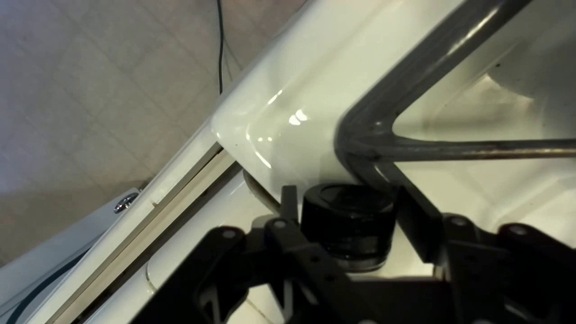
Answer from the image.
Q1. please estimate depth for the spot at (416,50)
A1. 153 mm

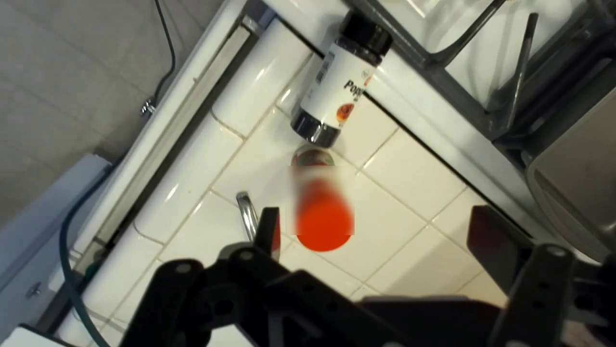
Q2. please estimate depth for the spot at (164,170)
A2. 384 mm

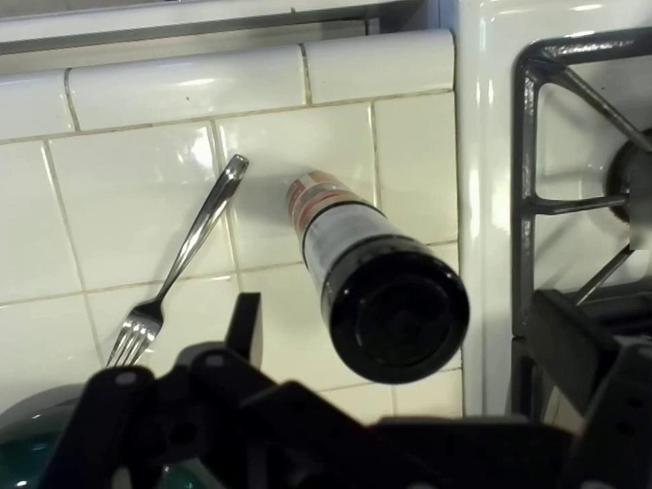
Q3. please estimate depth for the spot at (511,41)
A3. 357 mm

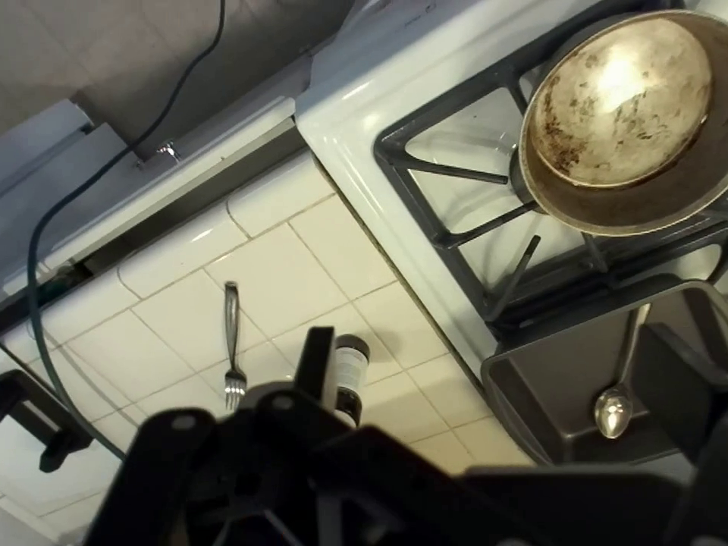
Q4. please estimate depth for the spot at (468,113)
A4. 492 mm

